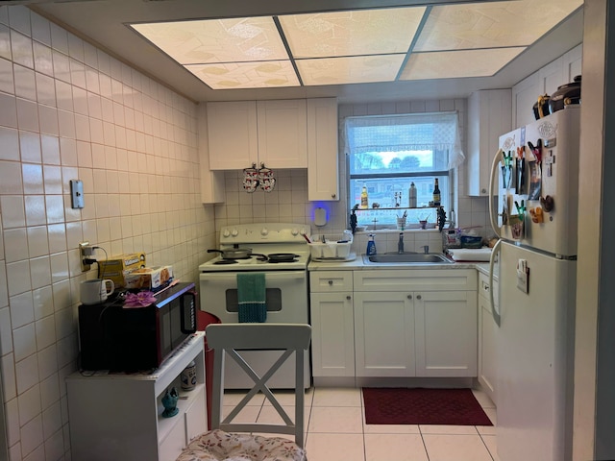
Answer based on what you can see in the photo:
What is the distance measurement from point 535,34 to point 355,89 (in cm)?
121

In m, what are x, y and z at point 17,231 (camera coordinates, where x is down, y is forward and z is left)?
(0.00, 1.40, 1.00)

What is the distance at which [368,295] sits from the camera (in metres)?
2.90

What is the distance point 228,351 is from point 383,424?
1.34 metres

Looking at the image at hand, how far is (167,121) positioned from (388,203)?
193cm

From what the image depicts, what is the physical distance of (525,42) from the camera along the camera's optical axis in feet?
6.77

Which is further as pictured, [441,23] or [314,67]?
[314,67]

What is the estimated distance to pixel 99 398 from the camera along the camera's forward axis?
1.63 m

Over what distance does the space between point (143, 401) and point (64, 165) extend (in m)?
1.00

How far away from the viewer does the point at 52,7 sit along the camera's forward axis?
1.52m

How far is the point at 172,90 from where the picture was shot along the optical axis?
108 inches

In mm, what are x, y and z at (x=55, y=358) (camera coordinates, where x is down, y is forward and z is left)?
(497, 1577, 978)

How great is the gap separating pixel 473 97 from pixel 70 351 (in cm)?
311

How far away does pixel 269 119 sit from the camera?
3154 mm

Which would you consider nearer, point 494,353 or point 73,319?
point 73,319

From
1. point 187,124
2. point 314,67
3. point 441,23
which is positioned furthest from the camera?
point 187,124

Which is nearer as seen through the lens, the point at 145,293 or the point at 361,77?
the point at 145,293

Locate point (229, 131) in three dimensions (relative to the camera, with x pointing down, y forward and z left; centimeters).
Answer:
(-78, 318, 61)

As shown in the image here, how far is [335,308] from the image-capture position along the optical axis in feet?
9.61

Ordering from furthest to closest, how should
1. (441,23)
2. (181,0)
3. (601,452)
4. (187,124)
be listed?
1. (187,124)
2. (441,23)
3. (181,0)
4. (601,452)

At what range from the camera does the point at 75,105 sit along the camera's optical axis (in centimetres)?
174

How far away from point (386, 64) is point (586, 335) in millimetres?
1811

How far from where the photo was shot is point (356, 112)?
3412 mm
